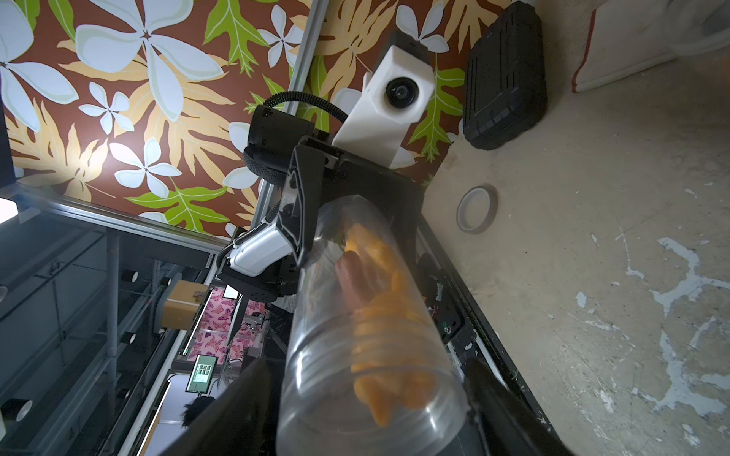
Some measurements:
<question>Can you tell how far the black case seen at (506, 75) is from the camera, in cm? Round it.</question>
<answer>Maybe 45 cm.</answer>
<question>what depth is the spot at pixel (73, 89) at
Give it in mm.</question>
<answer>Looks like 527 mm.</answer>
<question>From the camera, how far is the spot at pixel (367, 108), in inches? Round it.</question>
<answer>About 7 in.</answer>
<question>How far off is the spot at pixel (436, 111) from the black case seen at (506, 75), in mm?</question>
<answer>233 mm</answer>
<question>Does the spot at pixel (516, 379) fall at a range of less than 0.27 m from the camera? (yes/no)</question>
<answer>no</answer>
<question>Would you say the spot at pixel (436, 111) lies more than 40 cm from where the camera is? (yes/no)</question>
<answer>yes</answer>
